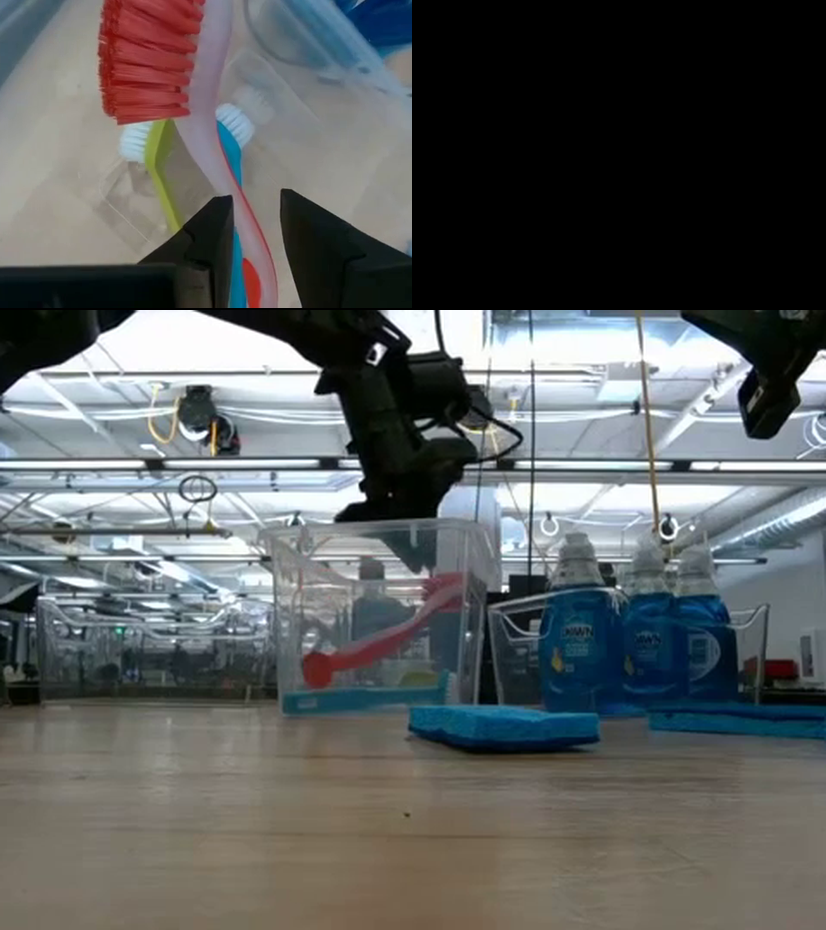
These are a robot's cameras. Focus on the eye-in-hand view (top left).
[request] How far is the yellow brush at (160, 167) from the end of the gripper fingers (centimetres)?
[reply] 13 cm
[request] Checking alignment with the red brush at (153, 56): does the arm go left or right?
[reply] Left
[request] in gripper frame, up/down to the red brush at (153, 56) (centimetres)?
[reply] Up by 5 cm
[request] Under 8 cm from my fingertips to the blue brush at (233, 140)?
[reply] No
